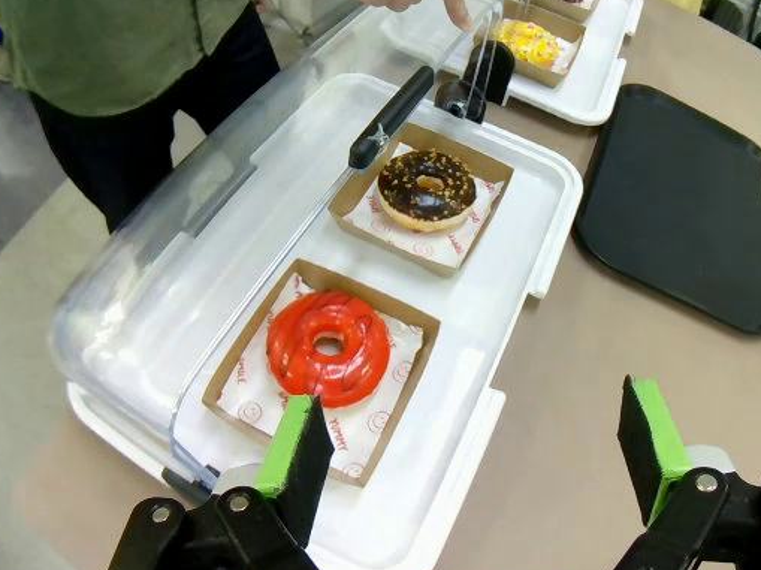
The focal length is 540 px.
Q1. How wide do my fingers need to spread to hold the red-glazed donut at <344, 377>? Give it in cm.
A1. 9 centimeters.

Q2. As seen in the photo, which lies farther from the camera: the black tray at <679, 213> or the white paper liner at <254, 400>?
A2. The black tray.

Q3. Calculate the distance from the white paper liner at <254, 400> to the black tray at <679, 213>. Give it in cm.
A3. 49 centimeters.

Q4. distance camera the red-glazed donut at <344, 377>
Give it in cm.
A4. 38 centimeters.

